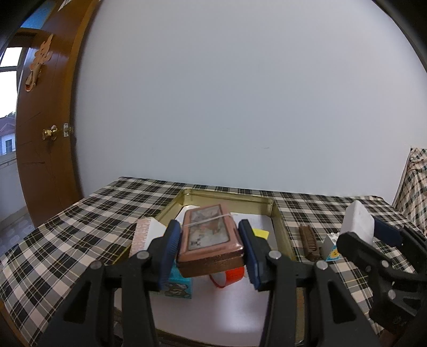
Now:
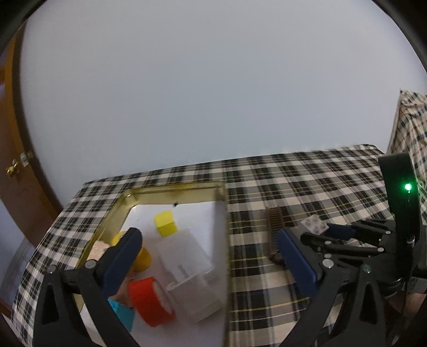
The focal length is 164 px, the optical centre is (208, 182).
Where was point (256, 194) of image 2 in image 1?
[290, 217]
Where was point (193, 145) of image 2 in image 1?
[239, 171]
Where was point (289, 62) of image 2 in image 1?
[326, 119]
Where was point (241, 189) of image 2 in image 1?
[278, 212]
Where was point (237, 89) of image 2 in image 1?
[284, 133]
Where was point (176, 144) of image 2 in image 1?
[225, 166]
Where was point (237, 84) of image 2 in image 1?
[285, 129]
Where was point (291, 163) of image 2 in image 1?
[314, 201]
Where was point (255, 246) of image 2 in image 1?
[294, 248]
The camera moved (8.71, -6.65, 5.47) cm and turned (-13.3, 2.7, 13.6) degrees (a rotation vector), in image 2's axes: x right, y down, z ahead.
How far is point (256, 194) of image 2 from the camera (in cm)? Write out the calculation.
In image 1: (290, 217)
Lens distortion: too large to triangulate
Estimated depth: about 29.6 cm
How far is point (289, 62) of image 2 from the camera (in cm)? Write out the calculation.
In image 1: (326, 119)
Lens distortion: too large to triangulate
Estimated depth: about 28.5 cm
